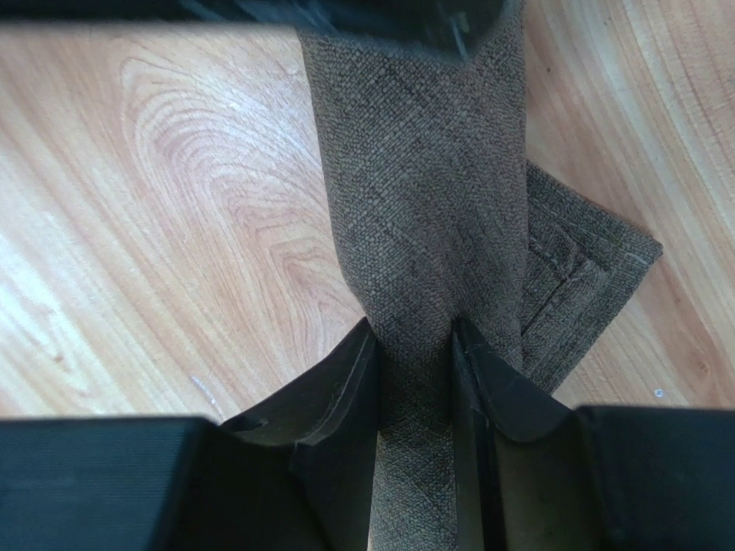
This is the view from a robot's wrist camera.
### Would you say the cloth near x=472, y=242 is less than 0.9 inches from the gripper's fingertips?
no

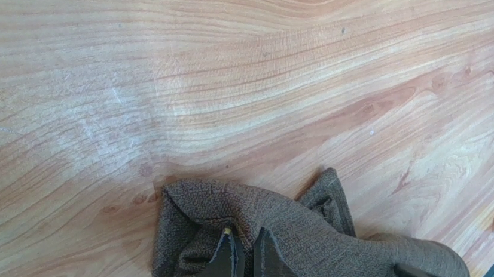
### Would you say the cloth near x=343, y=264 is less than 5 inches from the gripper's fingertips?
yes

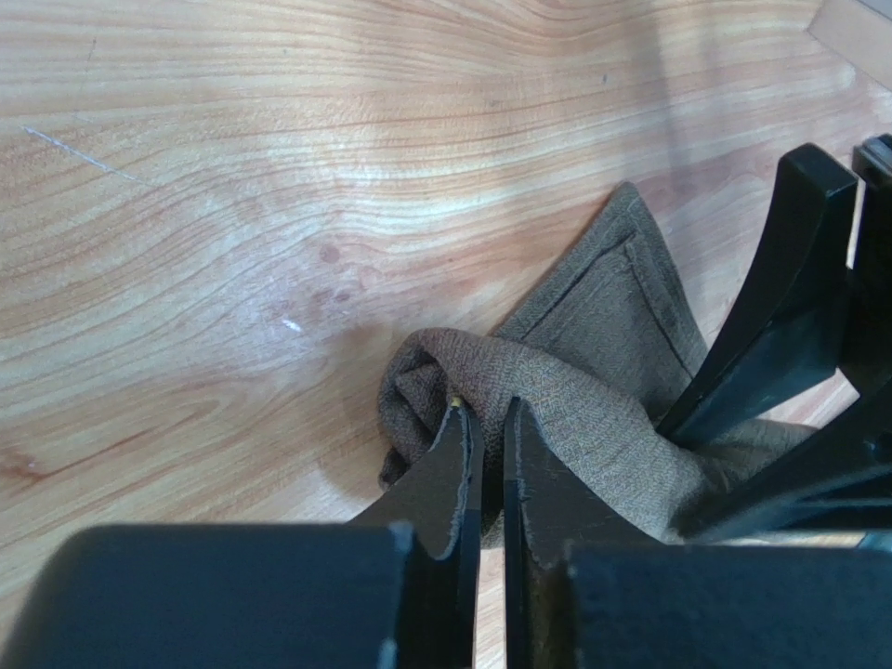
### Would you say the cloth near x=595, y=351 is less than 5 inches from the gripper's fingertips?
yes

